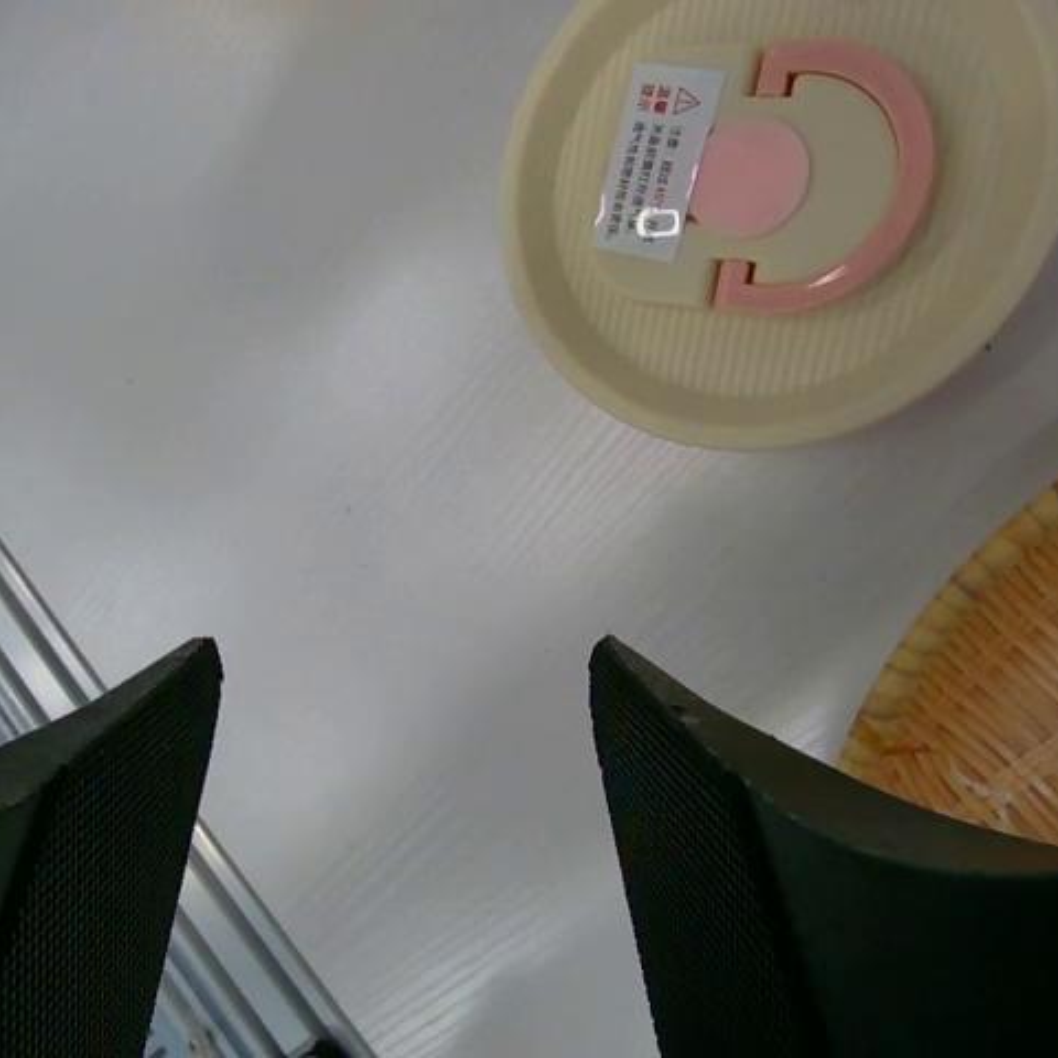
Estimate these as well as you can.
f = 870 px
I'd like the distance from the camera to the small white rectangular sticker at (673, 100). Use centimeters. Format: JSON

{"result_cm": 18.5}

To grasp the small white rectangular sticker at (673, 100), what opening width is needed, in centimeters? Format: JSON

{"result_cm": 1.9}

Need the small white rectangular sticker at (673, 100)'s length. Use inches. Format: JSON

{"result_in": 1.6}

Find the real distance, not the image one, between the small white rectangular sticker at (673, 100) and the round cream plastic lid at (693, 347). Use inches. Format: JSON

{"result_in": 2.1}

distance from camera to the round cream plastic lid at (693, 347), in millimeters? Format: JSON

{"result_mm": 194}

